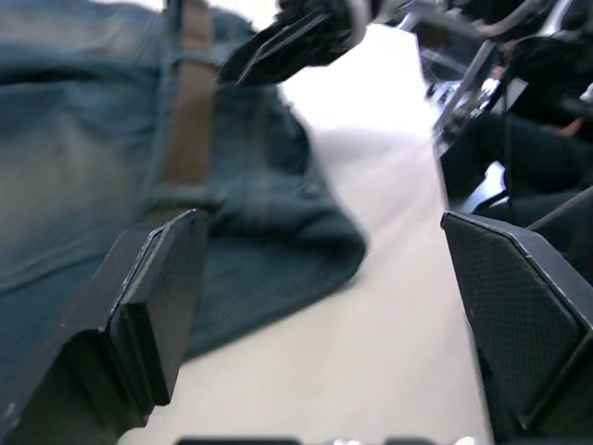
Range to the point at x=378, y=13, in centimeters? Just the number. 27.8
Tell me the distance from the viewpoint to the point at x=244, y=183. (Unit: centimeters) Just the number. 26.7
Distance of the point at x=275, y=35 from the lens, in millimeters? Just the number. 258
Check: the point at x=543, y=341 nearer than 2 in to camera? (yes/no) No
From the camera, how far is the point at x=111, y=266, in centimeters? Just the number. 6.6
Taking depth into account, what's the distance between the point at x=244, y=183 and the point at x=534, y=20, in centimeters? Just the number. 27.8
